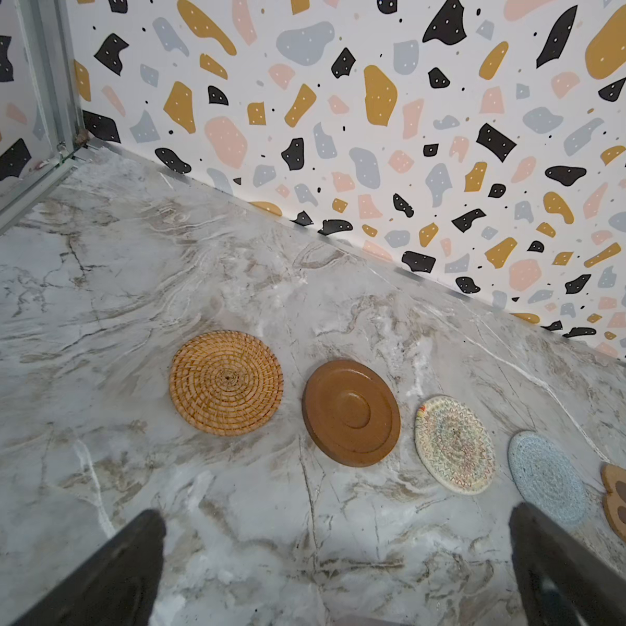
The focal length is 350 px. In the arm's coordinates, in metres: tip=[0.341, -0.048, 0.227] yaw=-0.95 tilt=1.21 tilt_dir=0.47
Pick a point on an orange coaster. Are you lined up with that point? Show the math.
Orange coaster: pixel (227, 382)
Spot straight below the gripper: (216, 611)
Error right in the picture ≈ -0.025 m (as if seen from straight overhead; perspective puts the point's pixel right of the landing spot)
Error up in the picture ≈ 0.164 m
Picture right, in the arm's axes = (cos(yaw), sin(yaw)) = (cos(-0.95), sin(-0.95)) = (0.582, -0.813)
Picture up, in the arm's axes = (-sin(yaw), cos(yaw)) = (0.813, 0.582)
Move = error right × picture right + error up × picture up = -0.025 × (0.582, -0.813) + 0.164 × (0.813, 0.582) = (0.119, 0.116) m
Goal = tip + move = (0.341, -0.048) + (0.119, 0.116) = (0.460, 0.068) m
Length of the move = √(0.119² + 0.116²) = 0.166 m
Lined up (within 0.02 m)? 0.166 ≥ 0.02, so no
